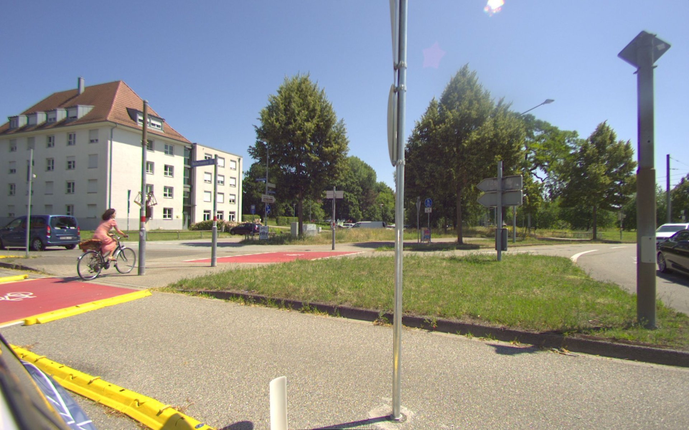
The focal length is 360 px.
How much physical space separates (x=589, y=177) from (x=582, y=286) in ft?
120

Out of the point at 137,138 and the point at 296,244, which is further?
the point at 137,138

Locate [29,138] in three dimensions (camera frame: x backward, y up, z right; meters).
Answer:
(-43.97, 9.04, -38.00)

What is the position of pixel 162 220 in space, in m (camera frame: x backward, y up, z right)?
(-45.32, -0.81, -22.44)

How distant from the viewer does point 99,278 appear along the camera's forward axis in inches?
350

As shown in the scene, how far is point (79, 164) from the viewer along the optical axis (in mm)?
40516

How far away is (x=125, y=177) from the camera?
40686 mm

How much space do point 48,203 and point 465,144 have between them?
46839mm

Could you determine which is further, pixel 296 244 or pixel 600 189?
pixel 600 189

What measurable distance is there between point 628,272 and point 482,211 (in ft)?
133

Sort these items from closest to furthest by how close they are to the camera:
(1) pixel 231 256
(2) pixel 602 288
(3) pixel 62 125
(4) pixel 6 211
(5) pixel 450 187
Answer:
(2) pixel 602 288 < (1) pixel 231 256 < (5) pixel 450 187 < (3) pixel 62 125 < (4) pixel 6 211

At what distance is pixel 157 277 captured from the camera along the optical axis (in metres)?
9.20

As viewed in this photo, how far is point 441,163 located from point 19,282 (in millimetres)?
22006

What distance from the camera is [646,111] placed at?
4.55m

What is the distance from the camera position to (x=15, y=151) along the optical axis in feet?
149

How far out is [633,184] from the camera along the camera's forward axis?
3284 centimetres

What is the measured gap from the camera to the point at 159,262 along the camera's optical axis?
42.6ft

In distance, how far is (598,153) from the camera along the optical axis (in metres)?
33.8

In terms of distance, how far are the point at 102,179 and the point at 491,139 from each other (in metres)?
39.1

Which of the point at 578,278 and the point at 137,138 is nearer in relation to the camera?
the point at 578,278

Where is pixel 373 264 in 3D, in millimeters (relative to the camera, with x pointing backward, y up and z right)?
(-11205, -1563, 1079)

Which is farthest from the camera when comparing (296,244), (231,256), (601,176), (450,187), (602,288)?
(601,176)

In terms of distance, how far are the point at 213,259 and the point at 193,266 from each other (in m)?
2.43
